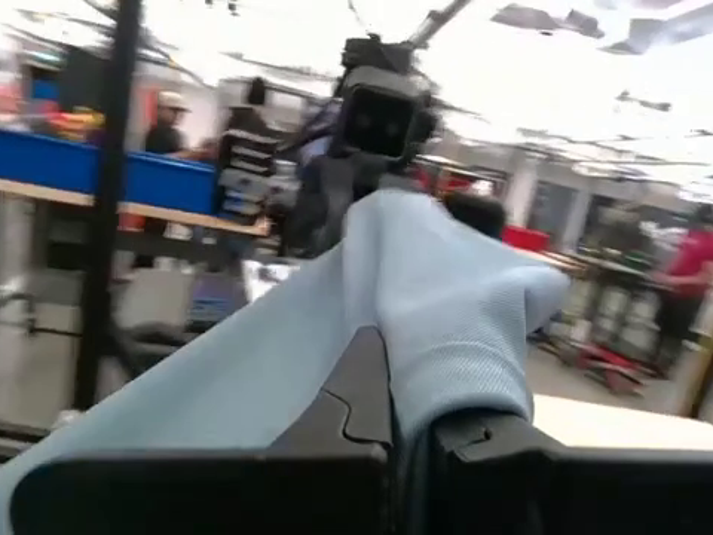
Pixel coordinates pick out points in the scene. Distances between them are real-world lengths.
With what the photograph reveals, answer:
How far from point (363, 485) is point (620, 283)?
4636 mm

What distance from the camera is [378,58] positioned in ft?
1.061

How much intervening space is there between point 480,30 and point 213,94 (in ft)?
7.561

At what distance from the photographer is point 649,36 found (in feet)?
11.820

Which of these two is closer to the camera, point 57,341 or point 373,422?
point 373,422

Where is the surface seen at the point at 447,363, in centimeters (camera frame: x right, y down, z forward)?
(1.6, 1.6, 8.3)

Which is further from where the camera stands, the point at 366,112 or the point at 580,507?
the point at 366,112

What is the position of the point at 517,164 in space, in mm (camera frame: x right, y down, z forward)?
(1514, -973, 4567)

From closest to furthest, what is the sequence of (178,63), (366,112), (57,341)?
(366,112), (57,341), (178,63)

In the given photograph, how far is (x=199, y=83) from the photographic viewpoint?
408.8cm

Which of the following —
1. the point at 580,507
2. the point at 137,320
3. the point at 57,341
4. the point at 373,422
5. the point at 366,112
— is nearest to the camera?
the point at 580,507

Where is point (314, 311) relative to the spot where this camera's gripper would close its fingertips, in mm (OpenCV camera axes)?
(-17, -8, 10)

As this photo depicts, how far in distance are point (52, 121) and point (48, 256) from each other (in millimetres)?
995

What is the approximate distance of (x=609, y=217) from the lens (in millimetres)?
4276

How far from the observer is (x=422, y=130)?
31.8 centimetres

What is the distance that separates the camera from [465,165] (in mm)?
4578

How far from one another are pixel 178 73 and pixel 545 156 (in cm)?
336.2

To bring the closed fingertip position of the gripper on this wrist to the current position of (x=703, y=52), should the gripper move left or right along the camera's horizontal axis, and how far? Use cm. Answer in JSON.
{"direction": "right", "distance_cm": 252.7}

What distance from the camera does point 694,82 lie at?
148.89 inches

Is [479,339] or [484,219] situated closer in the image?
[479,339]

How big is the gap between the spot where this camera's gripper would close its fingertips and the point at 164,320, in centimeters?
107.0

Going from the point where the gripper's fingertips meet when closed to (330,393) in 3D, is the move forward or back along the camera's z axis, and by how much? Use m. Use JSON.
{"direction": "back", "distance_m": 0.037}

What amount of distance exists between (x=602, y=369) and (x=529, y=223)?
1.449m

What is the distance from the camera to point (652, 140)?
13.680 feet

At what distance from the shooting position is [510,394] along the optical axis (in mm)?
73

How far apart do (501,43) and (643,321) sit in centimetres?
256.3

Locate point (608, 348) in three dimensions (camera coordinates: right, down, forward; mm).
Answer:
(2116, 682, 4086)
